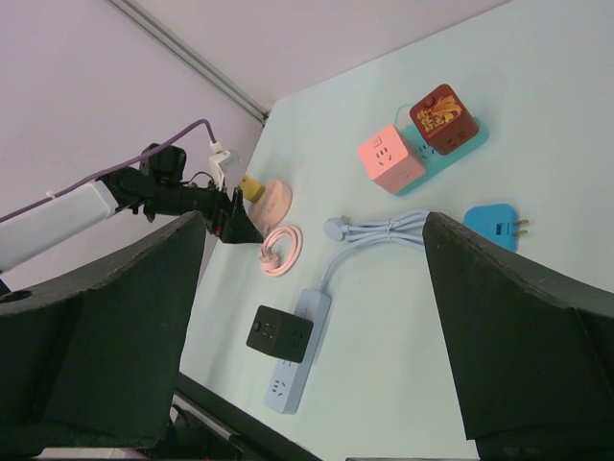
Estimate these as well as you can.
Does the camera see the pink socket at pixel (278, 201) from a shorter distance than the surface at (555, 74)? No
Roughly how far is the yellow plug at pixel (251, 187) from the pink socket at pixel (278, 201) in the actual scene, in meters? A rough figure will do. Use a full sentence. The yellow plug at pixel (251, 187) and the pink socket at pixel (278, 201) sit about 0.07m from each other.
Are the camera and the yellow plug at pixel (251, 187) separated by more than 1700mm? No
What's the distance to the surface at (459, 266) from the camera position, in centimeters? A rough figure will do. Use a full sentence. Along the camera's viewing axis, the surface at (459, 266) is 11cm out.
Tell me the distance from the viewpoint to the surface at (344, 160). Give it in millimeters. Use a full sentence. Relative to the camera, the surface at (344, 160) sits at a depth of 655mm.
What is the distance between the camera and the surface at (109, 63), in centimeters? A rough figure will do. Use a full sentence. The estimated depth of the surface at (109, 63) from the camera is 79cm.
